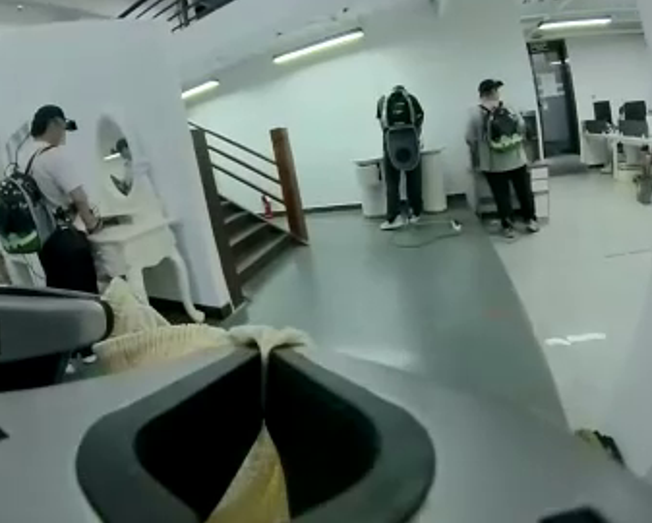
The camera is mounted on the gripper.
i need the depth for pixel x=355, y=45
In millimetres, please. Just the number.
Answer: 3224
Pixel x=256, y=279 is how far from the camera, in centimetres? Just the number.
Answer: 252.0
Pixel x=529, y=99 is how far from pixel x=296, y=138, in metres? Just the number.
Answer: 3.110
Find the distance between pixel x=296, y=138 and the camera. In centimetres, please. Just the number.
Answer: 395.2
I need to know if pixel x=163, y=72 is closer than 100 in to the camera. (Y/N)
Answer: Y.
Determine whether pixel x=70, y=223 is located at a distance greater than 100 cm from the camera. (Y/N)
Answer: Y.
